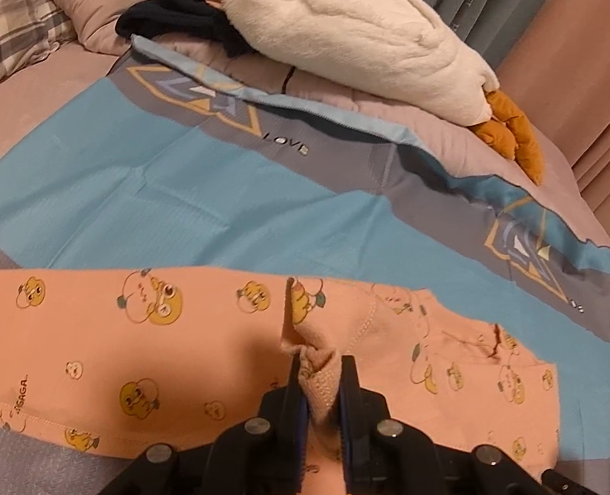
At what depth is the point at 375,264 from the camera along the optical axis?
0.305 metres

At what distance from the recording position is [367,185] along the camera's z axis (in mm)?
389

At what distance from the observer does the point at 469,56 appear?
46.2 cm

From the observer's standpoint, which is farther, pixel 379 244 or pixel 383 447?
pixel 379 244

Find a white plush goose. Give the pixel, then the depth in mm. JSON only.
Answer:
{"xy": [358, 32], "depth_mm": 364}

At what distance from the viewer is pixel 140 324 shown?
0.187 m

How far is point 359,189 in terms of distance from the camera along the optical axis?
376 millimetres

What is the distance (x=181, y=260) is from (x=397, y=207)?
26.2 centimetres

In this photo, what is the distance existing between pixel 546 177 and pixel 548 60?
610 mm

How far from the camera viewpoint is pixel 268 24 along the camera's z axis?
0.361 meters

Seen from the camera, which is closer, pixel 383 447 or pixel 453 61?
pixel 383 447

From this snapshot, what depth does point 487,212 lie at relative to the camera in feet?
1.549

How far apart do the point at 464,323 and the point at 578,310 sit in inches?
15.01

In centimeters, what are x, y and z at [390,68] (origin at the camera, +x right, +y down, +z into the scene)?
(11.6, -26.1, 39.9)

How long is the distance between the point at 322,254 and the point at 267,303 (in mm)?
76

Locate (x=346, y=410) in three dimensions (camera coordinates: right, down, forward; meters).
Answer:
(0.011, 0.044, 0.079)

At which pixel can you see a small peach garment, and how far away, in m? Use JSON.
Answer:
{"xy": [118, 351], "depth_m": 0.170}

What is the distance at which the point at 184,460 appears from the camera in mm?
63

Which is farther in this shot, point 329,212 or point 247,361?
point 329,212
